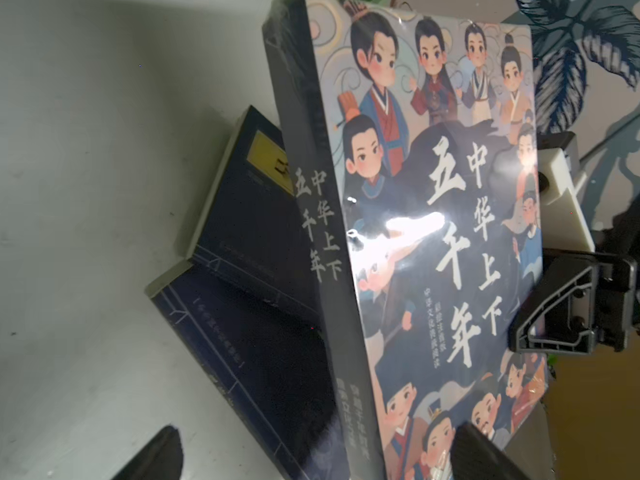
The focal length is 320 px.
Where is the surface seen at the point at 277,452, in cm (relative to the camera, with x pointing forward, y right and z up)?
(20.4, -2.8, -12.7)

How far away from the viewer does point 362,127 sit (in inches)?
5.09

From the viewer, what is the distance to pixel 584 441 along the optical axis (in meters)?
0.888

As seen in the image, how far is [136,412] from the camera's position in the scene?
0.515 feet

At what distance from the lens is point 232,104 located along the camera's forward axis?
0.954 ft

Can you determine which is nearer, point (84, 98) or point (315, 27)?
point (315, 27)

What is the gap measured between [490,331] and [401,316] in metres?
0.084

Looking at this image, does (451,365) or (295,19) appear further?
(451,365)

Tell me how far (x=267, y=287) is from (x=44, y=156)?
0.458ft

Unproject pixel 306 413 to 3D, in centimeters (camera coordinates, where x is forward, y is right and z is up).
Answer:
(23.3, -0.9, -11.8)

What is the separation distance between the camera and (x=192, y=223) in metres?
0.221

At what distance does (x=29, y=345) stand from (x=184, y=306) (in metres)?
0.069

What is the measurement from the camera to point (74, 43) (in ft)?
0.629

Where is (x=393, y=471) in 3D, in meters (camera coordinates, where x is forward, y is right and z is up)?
(0.145, 0.034, -0.098)

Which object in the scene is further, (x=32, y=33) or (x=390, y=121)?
(x=32, y=33)

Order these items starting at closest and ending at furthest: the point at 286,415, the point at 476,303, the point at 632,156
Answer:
the point at 476,303
the point at 286,415
the point at 632,156

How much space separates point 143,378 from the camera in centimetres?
16.4

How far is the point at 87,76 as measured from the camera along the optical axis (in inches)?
7.57

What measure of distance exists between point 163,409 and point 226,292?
0.071m

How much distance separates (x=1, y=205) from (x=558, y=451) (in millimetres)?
1286

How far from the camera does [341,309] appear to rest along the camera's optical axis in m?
0.138

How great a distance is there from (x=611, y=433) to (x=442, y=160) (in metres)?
1.111

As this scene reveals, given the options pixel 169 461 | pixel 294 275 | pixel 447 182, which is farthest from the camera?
pixel 294 275
